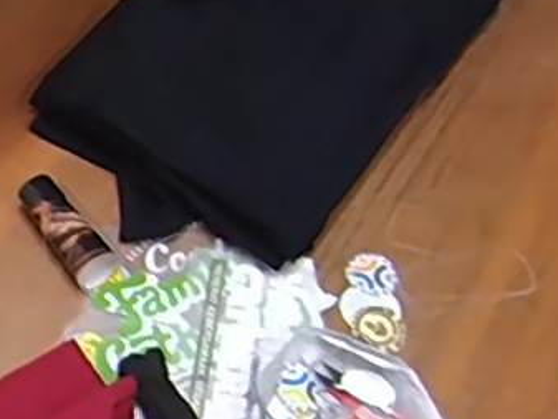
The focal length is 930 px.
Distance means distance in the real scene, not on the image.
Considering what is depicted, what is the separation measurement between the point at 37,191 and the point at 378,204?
0.391m

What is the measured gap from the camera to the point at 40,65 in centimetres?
117.8

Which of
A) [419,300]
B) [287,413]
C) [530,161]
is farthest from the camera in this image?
[530,161]

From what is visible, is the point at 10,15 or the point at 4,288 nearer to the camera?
the point at 4,288

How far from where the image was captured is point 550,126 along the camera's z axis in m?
1.249

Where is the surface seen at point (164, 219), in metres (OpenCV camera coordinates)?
(-0.133, 0.011, 1.078)

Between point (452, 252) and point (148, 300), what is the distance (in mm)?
350

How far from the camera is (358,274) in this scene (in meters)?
1.059

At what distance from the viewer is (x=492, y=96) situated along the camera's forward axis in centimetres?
124.9

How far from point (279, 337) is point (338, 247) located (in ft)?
0.433

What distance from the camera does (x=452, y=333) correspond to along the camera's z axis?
3.417 ft

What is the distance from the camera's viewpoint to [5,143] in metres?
1.082

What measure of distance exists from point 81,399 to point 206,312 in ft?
0.575

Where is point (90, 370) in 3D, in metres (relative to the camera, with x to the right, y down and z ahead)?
(-0.192, 0.165, 0.929)

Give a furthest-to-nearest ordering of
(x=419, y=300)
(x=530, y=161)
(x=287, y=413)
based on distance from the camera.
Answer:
1. (x=530, y=161)
2. (x=419, y=300)
3. (x=287, y=413)

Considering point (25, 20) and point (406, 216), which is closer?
point (406, 216)

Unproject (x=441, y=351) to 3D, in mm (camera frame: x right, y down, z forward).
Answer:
(170, 153, 1031)

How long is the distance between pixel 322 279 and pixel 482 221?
0.209 meters

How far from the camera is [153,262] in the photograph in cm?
102.2

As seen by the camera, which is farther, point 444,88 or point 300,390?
point 444,88

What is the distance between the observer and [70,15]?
124.3cm

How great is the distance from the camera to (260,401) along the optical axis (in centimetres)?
94.4

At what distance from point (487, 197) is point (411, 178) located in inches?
3.61
